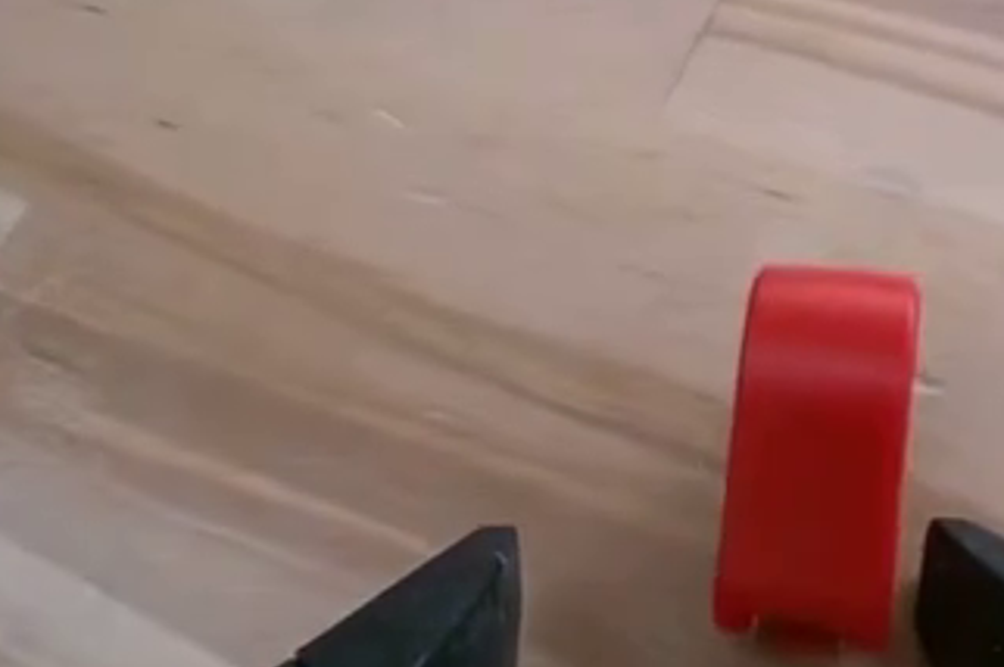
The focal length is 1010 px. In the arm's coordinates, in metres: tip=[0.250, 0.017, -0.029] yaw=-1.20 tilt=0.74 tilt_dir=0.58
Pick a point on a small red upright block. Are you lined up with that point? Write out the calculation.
Small red upright block: pixel (821, 456)
Going straight down, the gripper lands at: (742, 563)
Error right in the image: about 0.008 m
Error up in the image: about 0.005 m
Image right, in the arm's axes = (cos(yaw), sin(yaw)) = (cos(-1.20), sin(-1.20)) = (0.362, -0.932)
Image up, in the arm's axes = (-sin(yaw), cos(yaw)) = (0.932, 0.362)
Move = error right * image right + error up * image up = 0.008 * (0.362, -0.932) + 0.005 * (0.932, 0.362) = (0.008, -0.006) m
New position = tip + move = (0.250, 0.017) + (0.008, -0.006) = (0.258, 0.011) m
Length of the move = sqrt(0.008^2 + (-0.006)^2) = 0.010 m
Lined up (within 0.02 m)? 0.010 < 0.02, so yes
